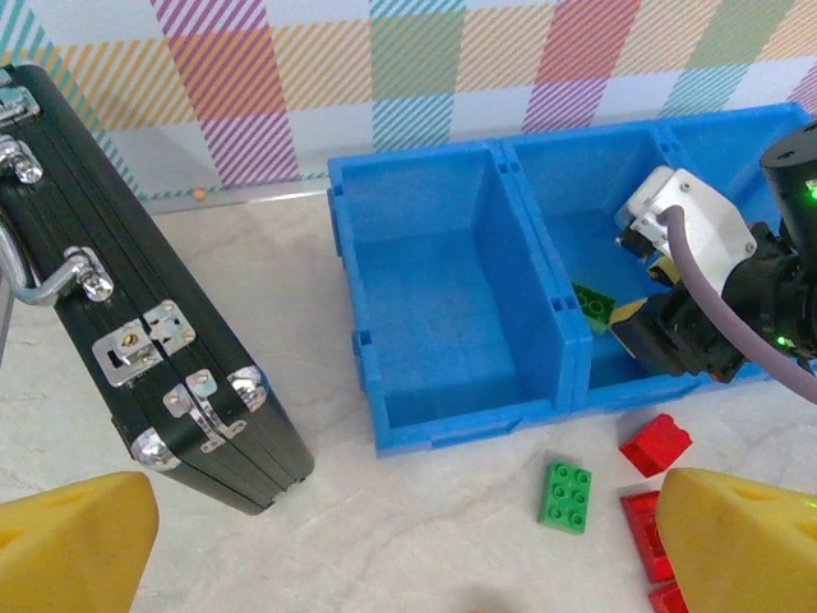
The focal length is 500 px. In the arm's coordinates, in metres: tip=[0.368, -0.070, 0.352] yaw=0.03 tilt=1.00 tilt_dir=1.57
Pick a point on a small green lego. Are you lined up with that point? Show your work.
Small green lego: pixel (566, 497)
Spot straight below the gripper: (385, 583)
Error right in the picture ~ 0.142 m
Error up in the picture ~ 0.058 m
Picture right, in the arm's axes = (cos(yaw), sin(yaw)) = (cos(0.03), sin(0.03)) = (1.000, 0.030)
Picture up, in the arm's axes = (-sin(yaw), cos(yaw)) = (-0.030, 1.000)
Move = error right * picture right + error up * picture up = 0.142 * (1.000, 0.030) + 0.058 * (-0.030, 1.000) = (0.140, 0.062) m
Goal = tip + move = (0.368, -0.070) + (0.140, 0.062) = (0.508, -0.008) m
Length of the move = sqrt(0.140**2 + 0.062**2) = 0.153 m
Lined up (within 0.02 m)? 0.153 >= 0.02, so no
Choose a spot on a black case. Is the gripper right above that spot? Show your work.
Black case: pixel (199, 418)
Spot straight below the gripper: (385, 583)
Error right in the picture ~ -0.083 m
Error up in the picture ~ 0.056 m
Picture right, in the arm's axes = (cos(yaw), sin(yaw)) = (cos(0.03), sin(0.03)) = (1.000, 0.030)
Picture up, in the arm's axes = (-sin(yaw), cos(yaw)) = (-0.030, 1.000)
Move = error right * picture right + error up * picture up = -0.083 * (1.000, 0.030) + 0.056 * (-0.030, 1.000) = (-0.085, 0.054) m
Goal = tip + move = (0.368, -0.070) + (-0.085, 0.054) = (0.283, -0.016) m
Length of the move = sqrt((-0.085)**2 + 0.054**2) = 0.101 m
Lined up (within 0.02 m)? 0.101 >= 0.02, so no
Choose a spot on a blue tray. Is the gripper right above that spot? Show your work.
Blue tray: pixel (466, 242)
Spot straight below the gripper: (385, 583)
Error right in the picture ~ 0.082 m
Error up in the picture ~ 0.312 m
Picture right, in the arm's axes = (cos(yaw), sin(yaw)) = (cos(0.03), sin(0.03)) = (1.000, 0.030)
Picture up, in the arm's axes = (-sin(yaw), cos(yaw)) = (-0.030, 1.000)
Move = error right * picture right + error up * picture up = 0.082 * (1.000, 0.030) + 0.312 * (-0.030, 1.000) = (0.073, 0.314) m
Goal = tip + move = (0.368, -0.070) + (0.073, 0.314) = (0.441, 0.244) m
Length of the move = sqrt(0.073**2 + 0.314**2) = 0.322 m
Lined up (within 0.02 m)? 0.322 >= 0.02, so no
